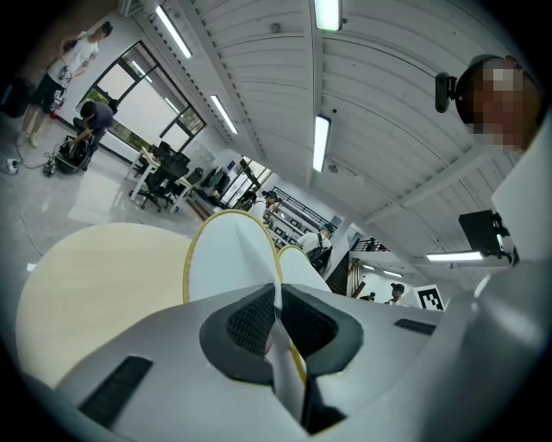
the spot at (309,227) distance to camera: 3.31 meters
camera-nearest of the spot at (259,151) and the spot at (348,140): The spot at (348,140)
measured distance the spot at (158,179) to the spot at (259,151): 3.17 meters
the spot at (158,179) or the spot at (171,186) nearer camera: The spot at (158,179)
